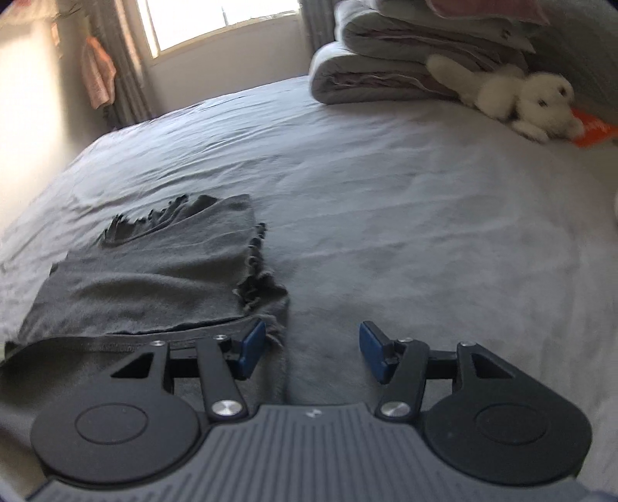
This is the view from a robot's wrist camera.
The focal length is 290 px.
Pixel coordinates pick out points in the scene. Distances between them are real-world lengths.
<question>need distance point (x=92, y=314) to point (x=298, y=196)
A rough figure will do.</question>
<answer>25 cm</answer>
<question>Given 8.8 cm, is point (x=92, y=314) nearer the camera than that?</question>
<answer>no</answer>
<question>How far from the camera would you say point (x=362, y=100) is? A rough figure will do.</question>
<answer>59 cm</answer>
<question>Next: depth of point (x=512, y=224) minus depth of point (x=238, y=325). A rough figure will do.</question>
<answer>4 cm</answer>
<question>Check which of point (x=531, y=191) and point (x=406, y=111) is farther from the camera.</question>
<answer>point (x=406, y=111)</answer>
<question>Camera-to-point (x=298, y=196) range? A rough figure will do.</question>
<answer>31 cm</answer>
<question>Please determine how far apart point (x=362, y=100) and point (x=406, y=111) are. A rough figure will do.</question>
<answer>16 cm</answer>
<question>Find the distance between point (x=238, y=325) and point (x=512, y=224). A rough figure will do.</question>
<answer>24 cm</answer>
